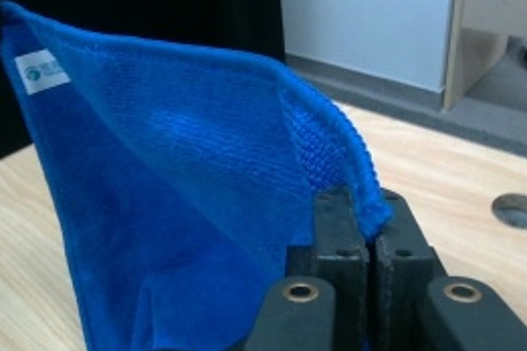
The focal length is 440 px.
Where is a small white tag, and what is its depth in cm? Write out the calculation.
Pixel: (41, 73)
Endpoints: (36, 53), (48, 87)
Size in the image = √((48 − 36)² + (87 − 53)²) = 36 px
Real size ≈ 1.9 cm
Distance = focal length × real size / size in the image = 440 × 1.9 / 36 = 23.2 cm
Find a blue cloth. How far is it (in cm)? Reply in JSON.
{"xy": [192, 144], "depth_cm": 16.7}
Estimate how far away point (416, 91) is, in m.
1.68
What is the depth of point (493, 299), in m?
0.07
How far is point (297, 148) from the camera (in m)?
0.13
